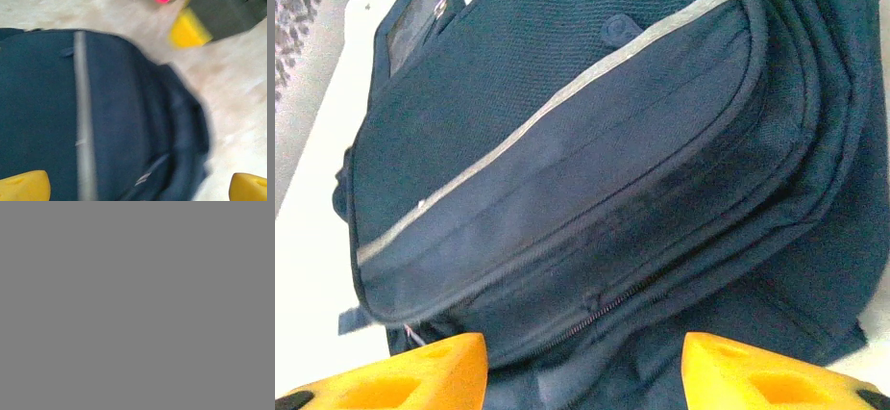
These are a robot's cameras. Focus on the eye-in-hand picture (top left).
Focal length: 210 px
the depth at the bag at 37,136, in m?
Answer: ~0.201 meters.
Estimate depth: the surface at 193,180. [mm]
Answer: ~201 millimeters.
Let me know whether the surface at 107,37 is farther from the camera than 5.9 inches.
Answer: Yes.
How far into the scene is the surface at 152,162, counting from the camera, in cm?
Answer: ~20.0 centimeters.
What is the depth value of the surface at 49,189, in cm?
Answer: ~9.7 centimeters.
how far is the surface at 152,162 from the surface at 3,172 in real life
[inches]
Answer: ~5.2 inches.
